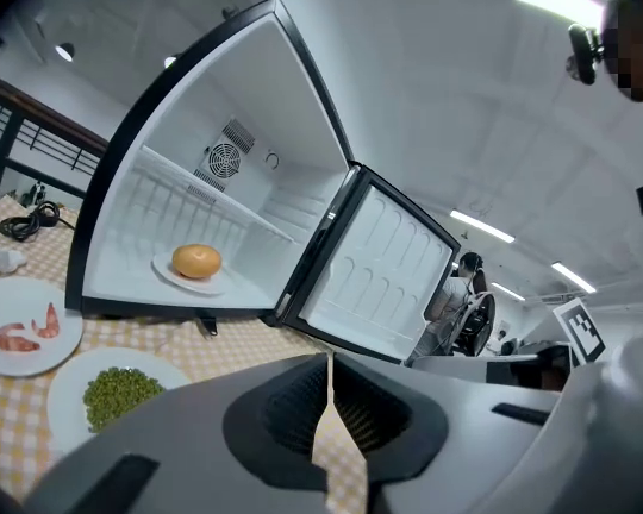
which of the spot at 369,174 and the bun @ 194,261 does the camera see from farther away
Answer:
I'd go with the spot at 369,174.
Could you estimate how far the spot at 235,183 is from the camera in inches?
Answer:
17.3 inches, roughly.
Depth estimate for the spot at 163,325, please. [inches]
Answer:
That's 8.7 inches.
